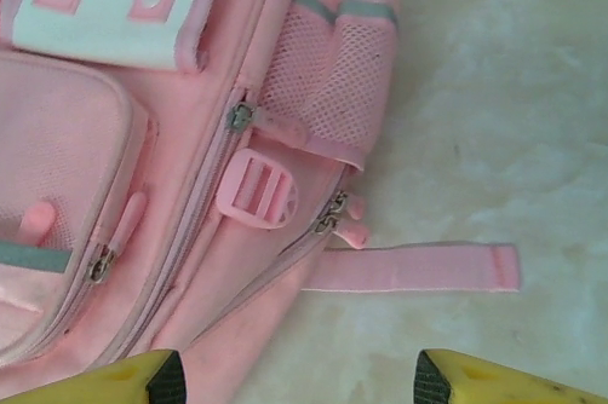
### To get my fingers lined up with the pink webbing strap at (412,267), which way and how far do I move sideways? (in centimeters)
7.0 centimeters right.

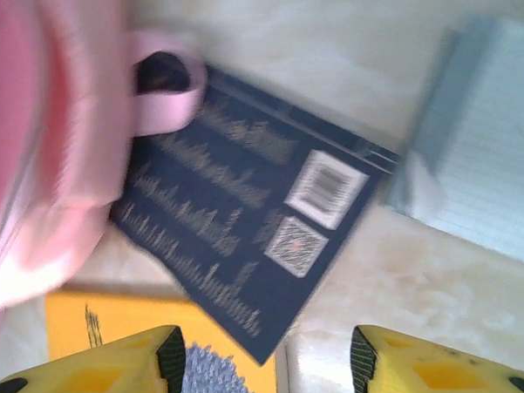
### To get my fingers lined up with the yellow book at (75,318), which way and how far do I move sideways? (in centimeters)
15.1 centimeters left.

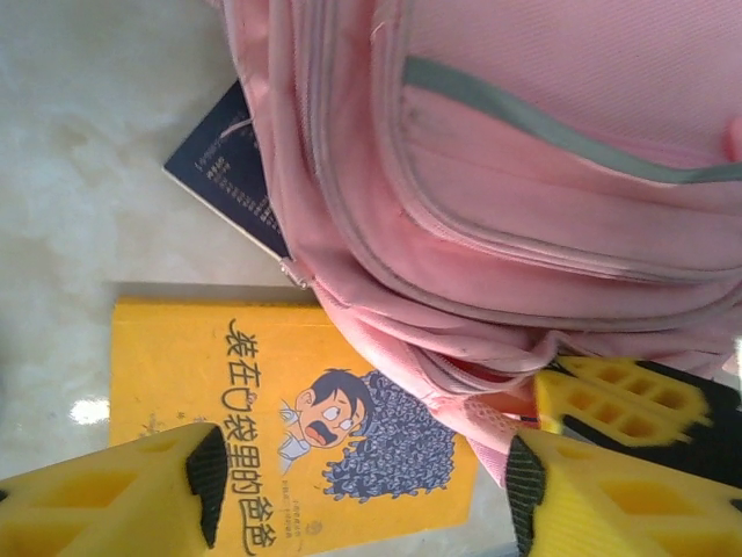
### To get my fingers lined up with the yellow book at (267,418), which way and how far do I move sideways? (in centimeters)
5.1 centimeters left.

